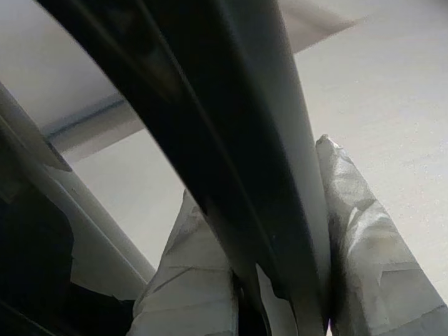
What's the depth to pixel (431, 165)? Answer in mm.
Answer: The depth is 474 millimeters.
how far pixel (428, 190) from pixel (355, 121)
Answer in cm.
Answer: ~13.5 centimeters
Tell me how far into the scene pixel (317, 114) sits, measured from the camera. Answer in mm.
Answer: 546 millimeters or so.
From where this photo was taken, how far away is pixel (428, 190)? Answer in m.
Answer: Close to 0.450 meters.
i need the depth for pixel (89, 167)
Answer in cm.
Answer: I'd estimate 50.9 centimeters.
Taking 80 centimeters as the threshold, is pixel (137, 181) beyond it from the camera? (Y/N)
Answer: N
